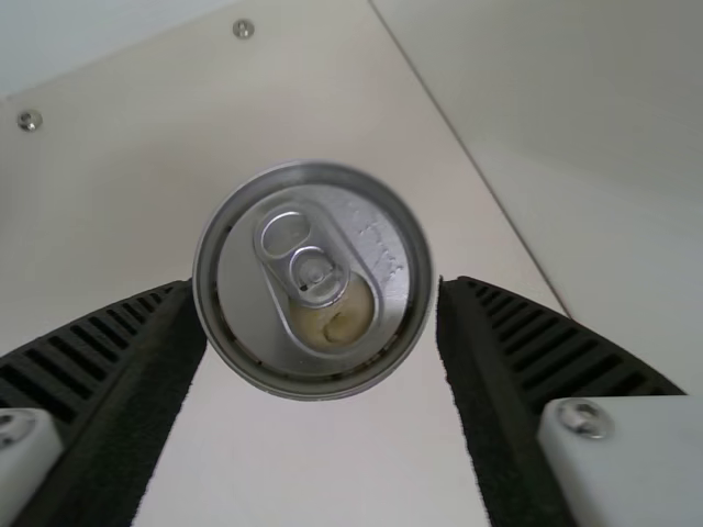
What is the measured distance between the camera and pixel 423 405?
0.789ft

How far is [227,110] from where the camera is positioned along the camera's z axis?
263mm

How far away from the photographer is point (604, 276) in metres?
0.22

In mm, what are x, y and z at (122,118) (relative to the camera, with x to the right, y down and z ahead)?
(-138, -87, 257)

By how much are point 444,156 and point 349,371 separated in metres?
0.20

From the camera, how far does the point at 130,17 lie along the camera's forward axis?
24.8cm

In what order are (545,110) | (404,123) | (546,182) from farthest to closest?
1. (404,123)
2. (546,182)
3. (545,110)

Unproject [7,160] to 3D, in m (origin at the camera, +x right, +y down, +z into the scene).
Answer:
(-0.199, -0.059, 0.246)

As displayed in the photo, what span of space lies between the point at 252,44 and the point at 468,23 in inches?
5.33

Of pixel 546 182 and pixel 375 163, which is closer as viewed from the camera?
pixel 546 182

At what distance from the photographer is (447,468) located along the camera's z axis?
0.23 m

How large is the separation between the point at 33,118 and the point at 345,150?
0.608 ft

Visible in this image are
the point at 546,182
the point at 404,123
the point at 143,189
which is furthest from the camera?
the point at 404,123

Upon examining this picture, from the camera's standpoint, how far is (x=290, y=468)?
229mm

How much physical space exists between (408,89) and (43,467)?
0.879 ft

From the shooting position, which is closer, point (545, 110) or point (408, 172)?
point (545, 110)

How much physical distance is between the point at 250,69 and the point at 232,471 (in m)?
0.23

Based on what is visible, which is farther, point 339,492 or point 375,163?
point 375,163

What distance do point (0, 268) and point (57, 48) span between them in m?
0.13

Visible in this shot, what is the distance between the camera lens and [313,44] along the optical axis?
0.28 m

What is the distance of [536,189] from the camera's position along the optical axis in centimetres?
23.6

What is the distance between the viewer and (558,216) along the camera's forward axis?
0.23 m

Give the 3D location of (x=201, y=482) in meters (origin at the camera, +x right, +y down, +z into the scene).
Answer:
(-0.079, 0.115, 0.224)
